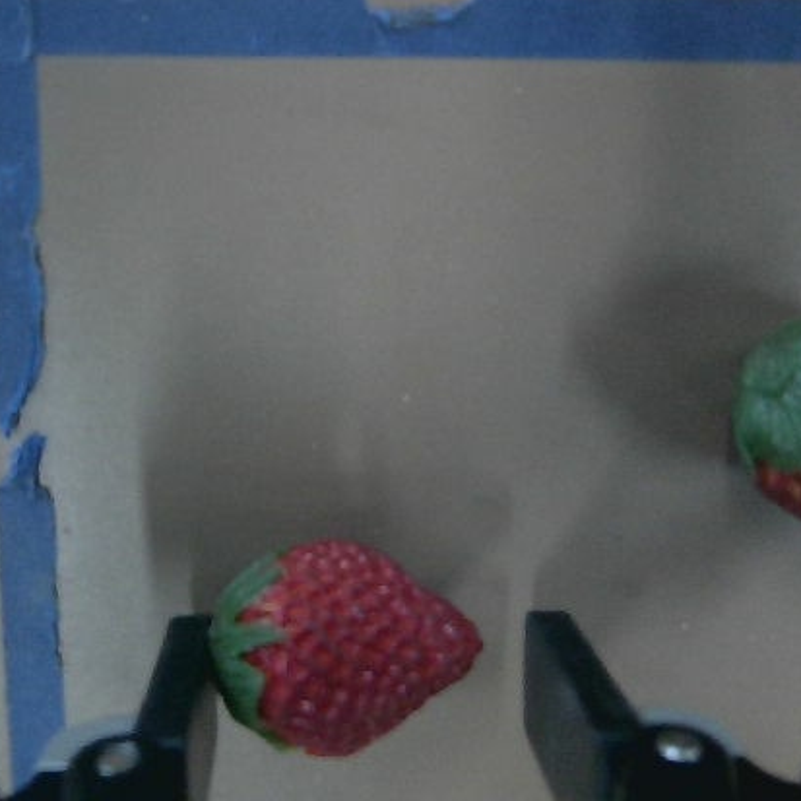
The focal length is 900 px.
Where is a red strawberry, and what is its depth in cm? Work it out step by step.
Pixel: (332, 646)
Edge pixels: (232, 713), (411, 580)
Apparent span = sqrt((411 - 232)**2 + (713 - 580)**2) = 223 px
True span ~ 3.2 cm
Distance from the camera = focal length * true span / apparent span = 900 * 3.2 / 223 = 12.9 cm
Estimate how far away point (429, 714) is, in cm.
15.5
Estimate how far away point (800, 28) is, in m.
0.135
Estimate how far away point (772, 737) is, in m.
0.157
